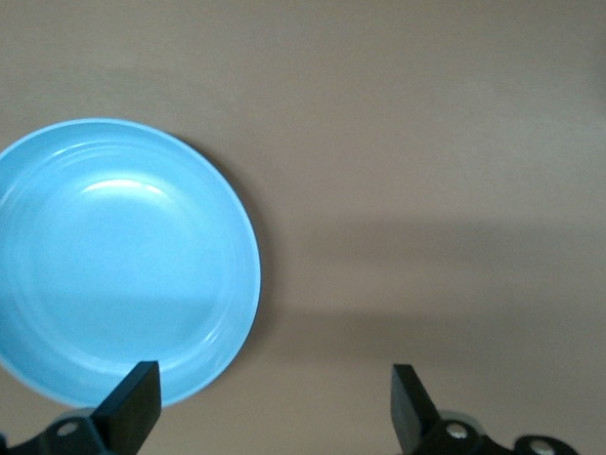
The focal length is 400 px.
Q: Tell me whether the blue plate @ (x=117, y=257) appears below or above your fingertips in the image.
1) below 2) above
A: 2)
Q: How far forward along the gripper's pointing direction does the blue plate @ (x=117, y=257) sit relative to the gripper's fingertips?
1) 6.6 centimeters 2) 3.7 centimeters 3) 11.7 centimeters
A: 3)
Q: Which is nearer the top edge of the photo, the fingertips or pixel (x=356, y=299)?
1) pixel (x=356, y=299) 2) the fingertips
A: 1)
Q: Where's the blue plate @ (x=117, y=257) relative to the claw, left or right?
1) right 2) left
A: 2)
